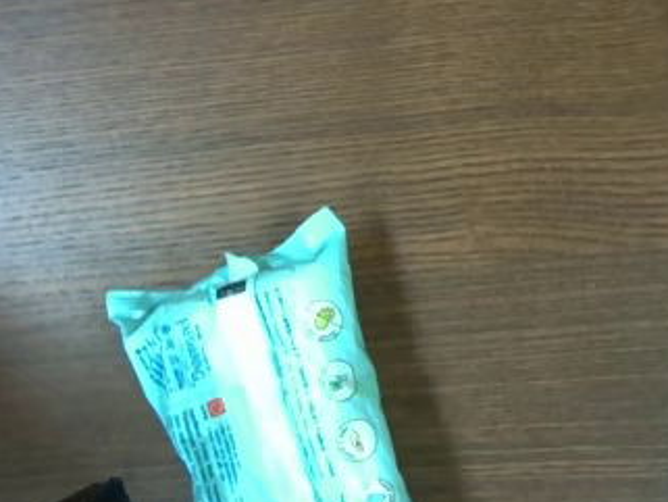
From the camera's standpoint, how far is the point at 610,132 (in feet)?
0.72

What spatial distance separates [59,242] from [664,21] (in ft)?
0.74

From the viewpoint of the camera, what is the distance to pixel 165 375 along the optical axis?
219 millimetres

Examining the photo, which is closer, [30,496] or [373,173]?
[373,173]

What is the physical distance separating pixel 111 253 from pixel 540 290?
5.95 inches

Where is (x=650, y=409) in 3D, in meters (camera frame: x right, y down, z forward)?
(0.108, 0.054, 0.215)

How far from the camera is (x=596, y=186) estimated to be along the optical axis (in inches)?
8.71

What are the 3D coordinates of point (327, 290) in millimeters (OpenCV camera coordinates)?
(-1, 12, 210)

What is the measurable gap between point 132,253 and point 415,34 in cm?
12.6

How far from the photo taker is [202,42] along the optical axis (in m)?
0.25

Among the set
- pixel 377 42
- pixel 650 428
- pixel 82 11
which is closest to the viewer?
pixel 650 428

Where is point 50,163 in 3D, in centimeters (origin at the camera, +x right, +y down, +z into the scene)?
(-9.8, -3.1, 26.1)

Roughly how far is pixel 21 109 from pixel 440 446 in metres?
0.19

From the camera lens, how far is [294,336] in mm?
210

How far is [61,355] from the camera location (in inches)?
10.14

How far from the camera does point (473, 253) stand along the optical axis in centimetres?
22.9

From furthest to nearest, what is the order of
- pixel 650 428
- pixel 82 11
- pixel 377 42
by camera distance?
1. pixel 82 11
2. pixel 377 42
3. pixel 650 428

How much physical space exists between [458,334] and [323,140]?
8.2 cm

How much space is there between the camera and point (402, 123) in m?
0.24

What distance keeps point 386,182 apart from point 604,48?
3.50 inches

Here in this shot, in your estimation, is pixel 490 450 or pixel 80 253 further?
pixel 80 253

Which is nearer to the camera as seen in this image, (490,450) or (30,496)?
(490,450)

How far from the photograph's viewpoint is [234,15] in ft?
0.82
